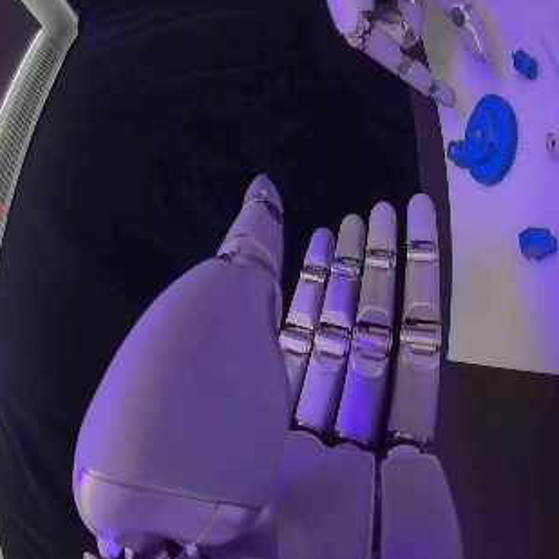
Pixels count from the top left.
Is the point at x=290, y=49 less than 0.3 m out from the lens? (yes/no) no
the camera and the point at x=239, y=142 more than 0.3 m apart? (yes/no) yes
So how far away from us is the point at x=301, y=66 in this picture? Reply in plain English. It's about 0.693 m away.
